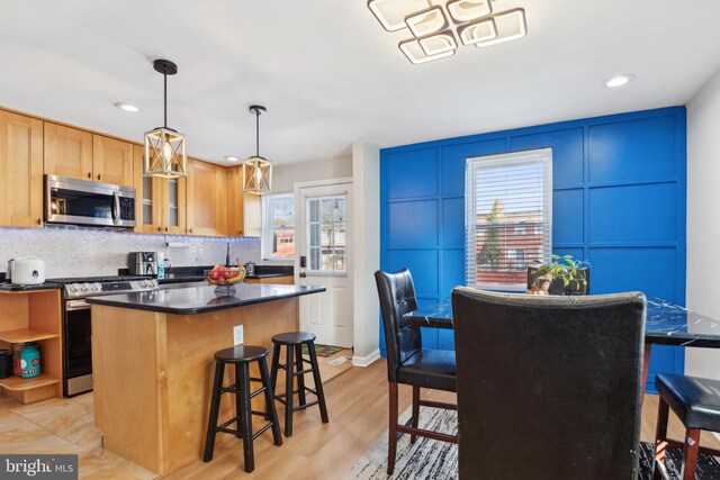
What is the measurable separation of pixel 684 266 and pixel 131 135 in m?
5.16

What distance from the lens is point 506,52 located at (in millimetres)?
2193

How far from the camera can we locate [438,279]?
396cm

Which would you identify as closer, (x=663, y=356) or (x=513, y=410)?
(x=513, y=410)

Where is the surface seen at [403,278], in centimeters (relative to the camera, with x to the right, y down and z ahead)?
(27, 24, 235)

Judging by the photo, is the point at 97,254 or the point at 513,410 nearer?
the point at 513,410

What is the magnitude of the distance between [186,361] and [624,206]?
361 cm

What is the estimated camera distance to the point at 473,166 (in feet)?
12.6

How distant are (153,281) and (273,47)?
8.97ft

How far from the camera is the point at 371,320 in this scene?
4.12 m

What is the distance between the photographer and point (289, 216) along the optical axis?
5.16 meters

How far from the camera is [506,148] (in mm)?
3654

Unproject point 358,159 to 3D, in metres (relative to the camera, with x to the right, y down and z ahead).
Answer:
(-0.02, -0.87, 4.00)

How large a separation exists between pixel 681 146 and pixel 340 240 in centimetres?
335

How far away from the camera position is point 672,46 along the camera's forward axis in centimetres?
213

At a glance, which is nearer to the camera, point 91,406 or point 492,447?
point 492,447

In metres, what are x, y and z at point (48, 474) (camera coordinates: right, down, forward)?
(-1.71, 1.29, 2.04)

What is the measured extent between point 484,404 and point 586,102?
283 centimetres

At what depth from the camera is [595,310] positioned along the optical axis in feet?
3.18

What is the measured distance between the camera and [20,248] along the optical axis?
335cm

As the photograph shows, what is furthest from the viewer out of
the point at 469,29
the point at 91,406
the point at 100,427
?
the point at 91,406

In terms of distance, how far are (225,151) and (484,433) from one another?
410cm

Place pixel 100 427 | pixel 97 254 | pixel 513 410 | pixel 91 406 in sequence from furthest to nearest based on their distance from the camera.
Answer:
pixel 97 254, pixel 91 406, pixel 100 427, pixel 513 410
